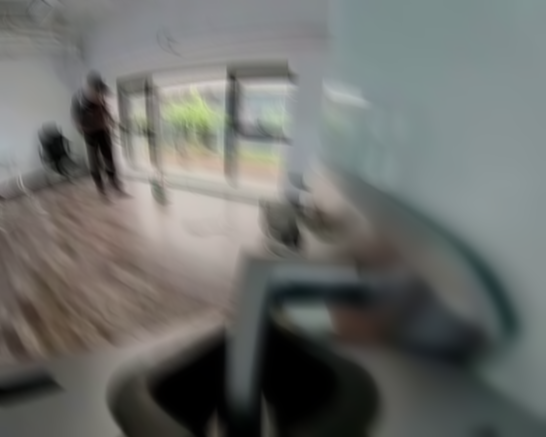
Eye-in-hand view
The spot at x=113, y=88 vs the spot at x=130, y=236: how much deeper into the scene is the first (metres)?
~1.33 meters

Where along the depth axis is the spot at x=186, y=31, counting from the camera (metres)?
~2.19 meters

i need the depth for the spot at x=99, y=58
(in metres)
~2.68 meters

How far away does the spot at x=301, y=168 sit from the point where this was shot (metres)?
~2.69 meters

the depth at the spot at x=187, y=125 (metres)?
~3.28 meters

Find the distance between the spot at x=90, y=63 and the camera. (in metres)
~2.79 meters

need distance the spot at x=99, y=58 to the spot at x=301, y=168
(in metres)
~4.52 meters

